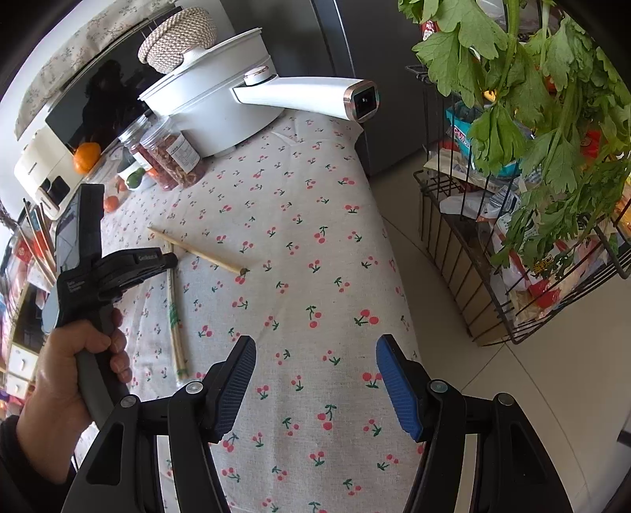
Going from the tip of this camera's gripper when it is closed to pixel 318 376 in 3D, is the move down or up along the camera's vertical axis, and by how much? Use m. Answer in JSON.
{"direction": "down", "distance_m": 0.034}

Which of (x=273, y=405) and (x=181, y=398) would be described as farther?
(x=273, y=405)

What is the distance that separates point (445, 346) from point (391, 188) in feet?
1.408

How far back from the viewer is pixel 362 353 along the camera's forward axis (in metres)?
0.164

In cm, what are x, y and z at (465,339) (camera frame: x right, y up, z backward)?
(29.9, -12.3, -41.6)

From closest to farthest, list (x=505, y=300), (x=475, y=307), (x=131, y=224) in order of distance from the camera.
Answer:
(x=505, y=300) → (x=475, y=307) → (x=131, y=224)

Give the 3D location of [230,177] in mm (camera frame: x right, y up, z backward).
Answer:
(-126, 145, -314)

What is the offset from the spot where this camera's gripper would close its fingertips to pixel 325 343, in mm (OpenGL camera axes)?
(5, -12, -46)

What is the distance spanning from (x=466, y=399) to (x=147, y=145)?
425 millimetres

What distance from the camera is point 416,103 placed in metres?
0.462

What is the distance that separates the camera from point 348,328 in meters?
0.175

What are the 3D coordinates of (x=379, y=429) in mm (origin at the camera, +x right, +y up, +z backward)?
(42, -102, -137)

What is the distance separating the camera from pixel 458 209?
27.7cm

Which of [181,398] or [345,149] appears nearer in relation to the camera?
[181,398]

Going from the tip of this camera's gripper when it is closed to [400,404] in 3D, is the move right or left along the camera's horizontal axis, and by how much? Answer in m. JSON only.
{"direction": "right", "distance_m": 0.031}

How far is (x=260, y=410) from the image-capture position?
0.164 m

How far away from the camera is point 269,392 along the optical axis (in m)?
0.170

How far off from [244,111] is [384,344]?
0.361 metres

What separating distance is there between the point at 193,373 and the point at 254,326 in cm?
7.9

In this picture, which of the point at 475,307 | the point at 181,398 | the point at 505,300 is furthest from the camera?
the point at 475,307

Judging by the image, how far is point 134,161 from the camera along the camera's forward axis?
34.3 centimetres

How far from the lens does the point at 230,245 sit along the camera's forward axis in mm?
253

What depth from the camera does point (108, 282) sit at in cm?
13.1

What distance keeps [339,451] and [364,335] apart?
86mm

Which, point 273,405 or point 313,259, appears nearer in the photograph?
point 273,405

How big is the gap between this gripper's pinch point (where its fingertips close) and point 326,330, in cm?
5.1

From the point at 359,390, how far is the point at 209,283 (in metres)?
0.179
